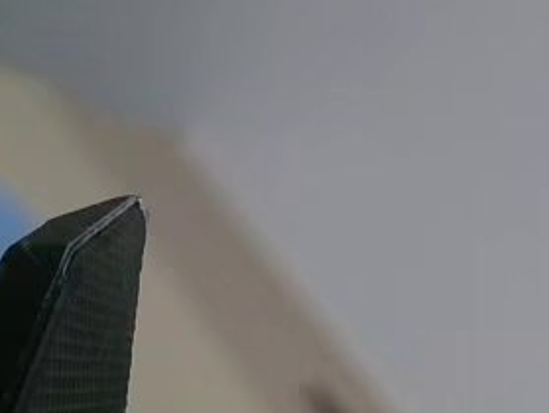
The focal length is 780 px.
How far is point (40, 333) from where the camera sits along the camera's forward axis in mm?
67

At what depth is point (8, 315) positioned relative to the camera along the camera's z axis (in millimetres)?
69

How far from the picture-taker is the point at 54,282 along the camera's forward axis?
0.236ft

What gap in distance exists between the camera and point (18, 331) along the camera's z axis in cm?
6.7

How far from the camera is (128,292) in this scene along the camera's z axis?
0.097 metres

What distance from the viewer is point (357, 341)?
757mm

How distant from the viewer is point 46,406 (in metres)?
0.067
